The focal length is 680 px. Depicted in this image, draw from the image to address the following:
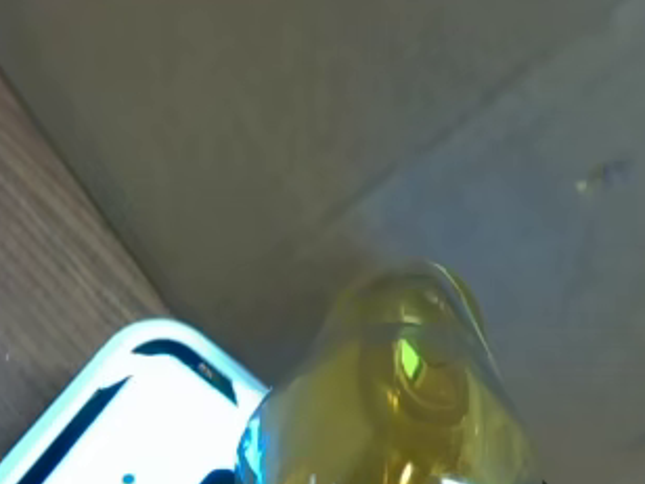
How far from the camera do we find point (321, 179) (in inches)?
11.67

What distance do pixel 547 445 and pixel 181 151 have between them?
0.711 feet

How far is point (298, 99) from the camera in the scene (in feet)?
0.952

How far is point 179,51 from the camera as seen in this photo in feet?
1.052

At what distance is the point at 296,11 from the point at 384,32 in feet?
0.135

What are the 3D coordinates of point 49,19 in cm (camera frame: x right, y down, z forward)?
(-13.8, -11.3, 36.6)

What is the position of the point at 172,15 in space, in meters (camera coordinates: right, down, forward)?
(-0.066, -0.101, 0.316)

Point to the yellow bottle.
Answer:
(394, 409)

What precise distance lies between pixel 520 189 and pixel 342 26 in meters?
0.094

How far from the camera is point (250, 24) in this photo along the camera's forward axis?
29.3 centimetres

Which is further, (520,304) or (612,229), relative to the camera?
(520,304)

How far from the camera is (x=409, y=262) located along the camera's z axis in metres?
0.283

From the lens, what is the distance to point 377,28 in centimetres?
25.9

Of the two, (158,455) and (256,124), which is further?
(256,124)

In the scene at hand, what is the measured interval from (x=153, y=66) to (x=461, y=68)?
157 millimetres

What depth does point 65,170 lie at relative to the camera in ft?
1.225

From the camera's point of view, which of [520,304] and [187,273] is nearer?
[520,304]

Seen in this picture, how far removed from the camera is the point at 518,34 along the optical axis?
0.229 metres
